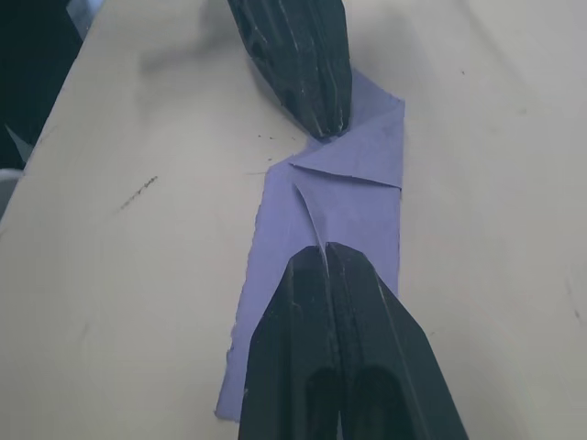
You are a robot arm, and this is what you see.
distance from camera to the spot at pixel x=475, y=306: 3.8 in.
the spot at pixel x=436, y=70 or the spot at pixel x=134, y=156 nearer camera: The spot at pixel x=134, y=156.
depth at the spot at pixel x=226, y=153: 4.9 in.
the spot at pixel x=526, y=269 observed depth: 4.0 in.
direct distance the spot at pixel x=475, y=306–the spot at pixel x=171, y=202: 3.7 in.
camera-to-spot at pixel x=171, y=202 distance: 4.5 in.
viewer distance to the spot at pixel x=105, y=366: 3.5 in.
